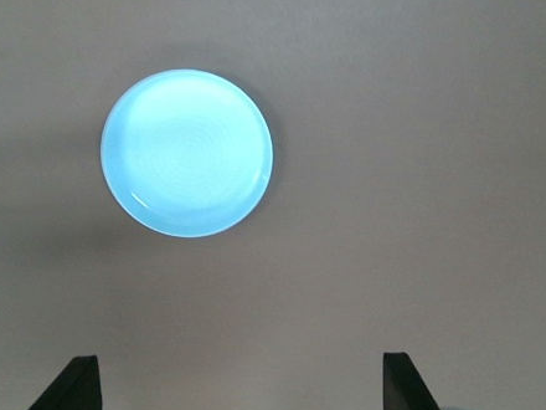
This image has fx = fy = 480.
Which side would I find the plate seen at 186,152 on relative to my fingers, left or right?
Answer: Left, I think.
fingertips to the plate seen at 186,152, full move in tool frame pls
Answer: The gripper should go 8.2 centimeters to the left, 5.6 centimeters up and 37.9 centimeters forward.
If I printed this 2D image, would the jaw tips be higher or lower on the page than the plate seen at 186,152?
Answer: The jaw tips are lower in the 2D image.
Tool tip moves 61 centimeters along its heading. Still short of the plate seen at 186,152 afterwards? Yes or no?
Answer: No
